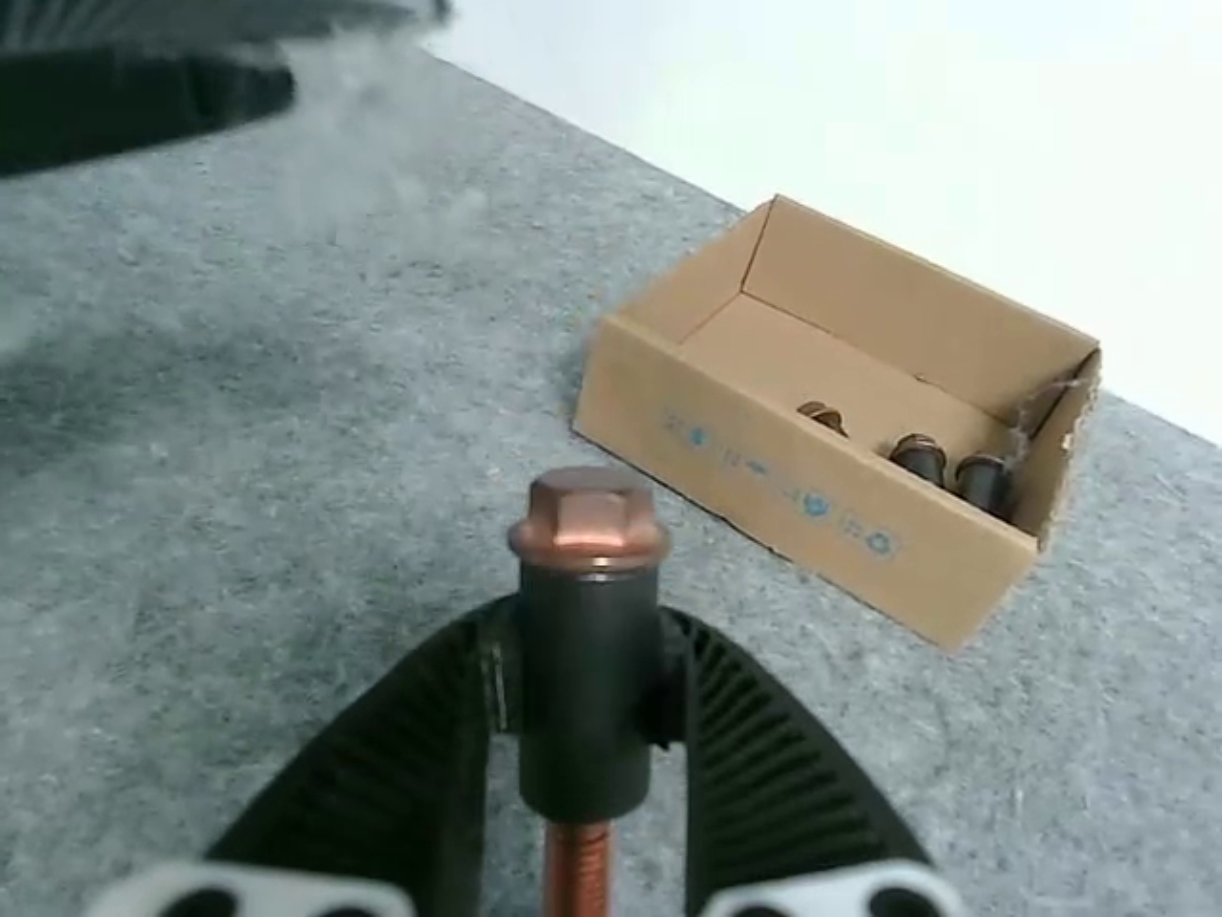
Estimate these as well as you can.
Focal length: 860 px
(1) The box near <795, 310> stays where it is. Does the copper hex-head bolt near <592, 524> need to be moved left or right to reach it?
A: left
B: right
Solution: B
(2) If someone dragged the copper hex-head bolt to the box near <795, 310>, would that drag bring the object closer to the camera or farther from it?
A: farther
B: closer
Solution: A
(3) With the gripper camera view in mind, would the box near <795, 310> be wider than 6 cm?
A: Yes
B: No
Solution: A
